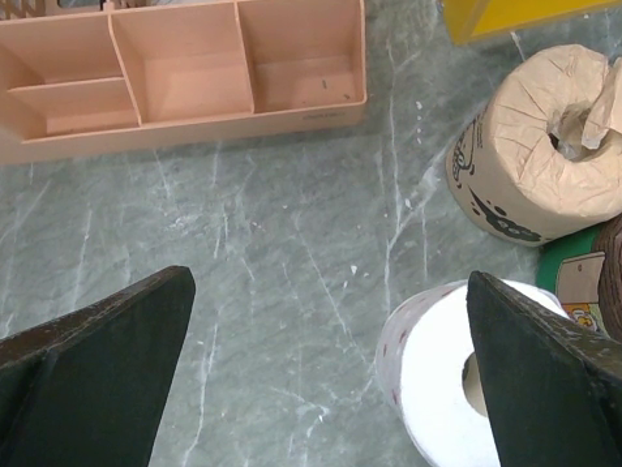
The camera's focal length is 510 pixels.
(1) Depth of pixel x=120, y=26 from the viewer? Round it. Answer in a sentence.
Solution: The estimated depth of pixel x=120, y=26 from the camera is 34 cm.
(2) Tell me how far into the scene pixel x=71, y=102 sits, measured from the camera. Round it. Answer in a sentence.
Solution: Pixel x=71, y=102 is at a depth of 38 cm.
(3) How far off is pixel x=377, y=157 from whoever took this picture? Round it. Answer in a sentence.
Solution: The distance between the lens and pixel x=377, y=157 is 41 cm.
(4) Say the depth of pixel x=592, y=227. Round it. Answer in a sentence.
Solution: Looking through the camera, pixel x=592, y=227 is about 31 cm away.
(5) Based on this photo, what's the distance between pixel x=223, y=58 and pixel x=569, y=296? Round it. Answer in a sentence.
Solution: Measured point to point, pixel x=223, y=58 and pixel x=569, y=296 are 30 cm apart.
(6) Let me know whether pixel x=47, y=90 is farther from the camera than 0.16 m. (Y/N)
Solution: Y.
